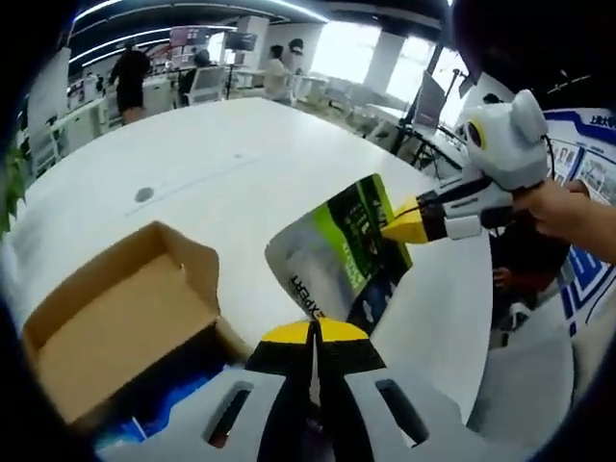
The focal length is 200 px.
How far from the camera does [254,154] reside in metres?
0.41

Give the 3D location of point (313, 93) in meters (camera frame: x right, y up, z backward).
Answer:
(-0.053, 3.103, -3.922)

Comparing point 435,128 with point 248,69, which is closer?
point 435,128

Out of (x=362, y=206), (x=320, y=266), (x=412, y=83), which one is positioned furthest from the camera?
(x=412, y=83)

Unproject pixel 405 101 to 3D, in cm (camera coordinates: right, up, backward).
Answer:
(196.1, 278.3, -347.8)

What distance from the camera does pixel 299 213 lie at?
31.2 cm

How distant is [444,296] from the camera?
0.849ft

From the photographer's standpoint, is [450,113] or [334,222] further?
[450,113]

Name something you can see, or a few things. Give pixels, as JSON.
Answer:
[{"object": "open cardboard shoe box", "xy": [115, 327]}]

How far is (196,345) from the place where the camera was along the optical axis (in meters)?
0.09

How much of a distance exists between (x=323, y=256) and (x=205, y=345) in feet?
0.33

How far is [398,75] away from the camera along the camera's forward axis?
3.24 metres

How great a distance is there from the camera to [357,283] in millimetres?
163

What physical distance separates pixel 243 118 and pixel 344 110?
13.286ft

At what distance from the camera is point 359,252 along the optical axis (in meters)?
0.17

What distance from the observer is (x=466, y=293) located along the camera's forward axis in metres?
0.27

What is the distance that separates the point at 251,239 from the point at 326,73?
5475 mm

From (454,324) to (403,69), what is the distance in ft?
16.16
